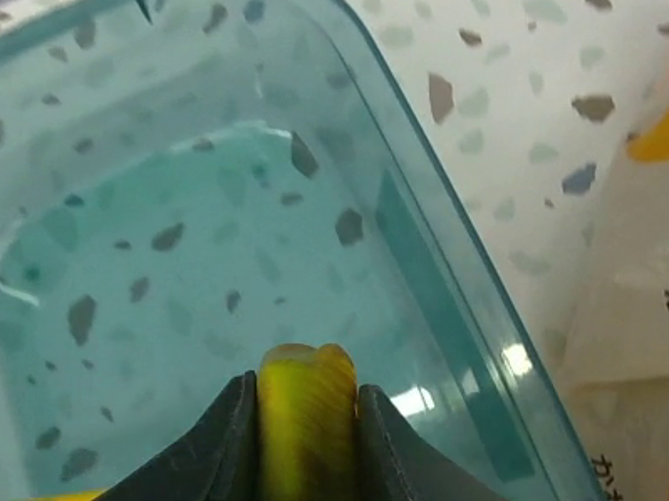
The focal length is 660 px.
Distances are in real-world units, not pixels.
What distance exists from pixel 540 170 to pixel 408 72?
0.083 m

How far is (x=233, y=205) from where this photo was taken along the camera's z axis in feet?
1.089

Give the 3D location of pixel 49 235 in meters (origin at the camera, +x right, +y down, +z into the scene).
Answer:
(-0.147, -0.008, 0.337)

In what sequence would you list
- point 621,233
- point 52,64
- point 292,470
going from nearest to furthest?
1. point 292,470
2. point 621,233
3. point 52,64

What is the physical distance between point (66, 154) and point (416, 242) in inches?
8.11

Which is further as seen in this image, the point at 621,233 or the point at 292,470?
the point at 621,233

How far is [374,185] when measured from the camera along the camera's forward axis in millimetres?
327

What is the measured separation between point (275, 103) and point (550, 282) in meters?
0.163

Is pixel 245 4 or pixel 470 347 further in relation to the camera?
pixel 245 4

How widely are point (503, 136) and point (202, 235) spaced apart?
0.156 metres

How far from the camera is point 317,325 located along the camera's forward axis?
1.013 ft

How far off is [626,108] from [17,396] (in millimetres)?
328

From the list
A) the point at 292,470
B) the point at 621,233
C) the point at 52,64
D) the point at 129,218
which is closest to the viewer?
the point at 292,470

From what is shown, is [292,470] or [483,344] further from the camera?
[483,344]

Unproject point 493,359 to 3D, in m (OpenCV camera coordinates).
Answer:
(0.053, 0.036, 0.219)

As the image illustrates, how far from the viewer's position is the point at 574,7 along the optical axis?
0.349 metres

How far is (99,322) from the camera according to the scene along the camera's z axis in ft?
1.050

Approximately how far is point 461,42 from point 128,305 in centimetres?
21.4

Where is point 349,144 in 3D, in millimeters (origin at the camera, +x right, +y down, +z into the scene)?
(7, -52, 335)

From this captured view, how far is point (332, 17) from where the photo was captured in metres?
0.271

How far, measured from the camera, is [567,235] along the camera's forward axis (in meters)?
0.312

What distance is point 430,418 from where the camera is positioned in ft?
0.950

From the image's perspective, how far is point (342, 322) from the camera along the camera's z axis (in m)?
0.308
